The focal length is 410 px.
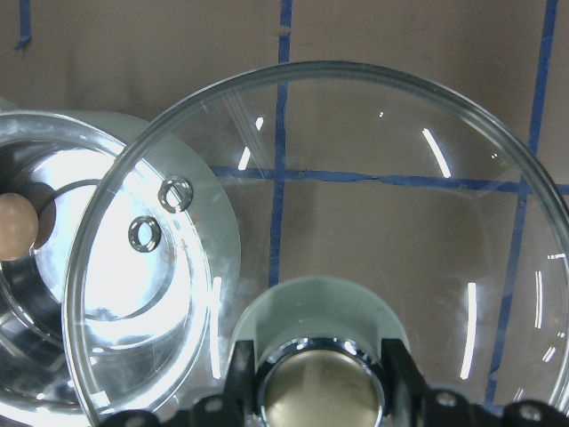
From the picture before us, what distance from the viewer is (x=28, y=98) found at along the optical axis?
15.35 inches

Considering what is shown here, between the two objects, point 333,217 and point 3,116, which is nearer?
point 3,116

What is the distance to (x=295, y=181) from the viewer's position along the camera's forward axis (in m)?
0.40

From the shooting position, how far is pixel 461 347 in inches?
16.48

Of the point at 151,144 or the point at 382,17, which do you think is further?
the point at 382,17

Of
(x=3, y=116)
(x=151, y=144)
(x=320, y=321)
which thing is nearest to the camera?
(x=320, y=321)

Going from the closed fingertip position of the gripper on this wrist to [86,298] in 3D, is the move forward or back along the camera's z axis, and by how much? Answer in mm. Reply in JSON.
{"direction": "forward", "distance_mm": 42}

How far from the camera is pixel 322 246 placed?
40.5 centimetres

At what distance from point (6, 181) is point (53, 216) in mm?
47

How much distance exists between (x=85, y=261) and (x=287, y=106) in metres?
0.24

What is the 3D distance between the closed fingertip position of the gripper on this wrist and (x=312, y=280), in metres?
0.03

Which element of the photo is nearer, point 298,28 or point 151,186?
point 151,186

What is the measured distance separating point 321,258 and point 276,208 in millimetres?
66

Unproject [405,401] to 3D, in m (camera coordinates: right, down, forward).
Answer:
(0.035, 0.057, 0.123)

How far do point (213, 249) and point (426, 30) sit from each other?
10.69 inches

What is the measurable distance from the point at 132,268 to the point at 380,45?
0.30 m

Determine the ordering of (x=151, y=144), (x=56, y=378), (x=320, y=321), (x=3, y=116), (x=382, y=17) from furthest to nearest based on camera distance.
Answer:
(x=382, y=17) → (x=56, y=378) → (x=3, y=116) → (x=151, y=144) → (x=320, y=321)

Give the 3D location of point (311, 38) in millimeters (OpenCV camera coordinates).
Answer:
(20, -156, 373)

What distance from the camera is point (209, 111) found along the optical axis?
0.19 meters

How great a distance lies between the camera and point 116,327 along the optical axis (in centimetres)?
37.0

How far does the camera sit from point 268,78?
185 millimetres

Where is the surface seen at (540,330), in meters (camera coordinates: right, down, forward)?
(0.250, 0.120, 0.409)

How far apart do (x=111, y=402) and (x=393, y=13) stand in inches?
14.45

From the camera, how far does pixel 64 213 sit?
36.9 cm

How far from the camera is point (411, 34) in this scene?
1.213ft

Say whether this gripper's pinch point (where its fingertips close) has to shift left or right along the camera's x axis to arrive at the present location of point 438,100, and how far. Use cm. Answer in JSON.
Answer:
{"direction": "right", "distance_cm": 5.5}

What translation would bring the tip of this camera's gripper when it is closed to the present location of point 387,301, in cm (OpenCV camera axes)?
(8.7, 3.1, 25.3)
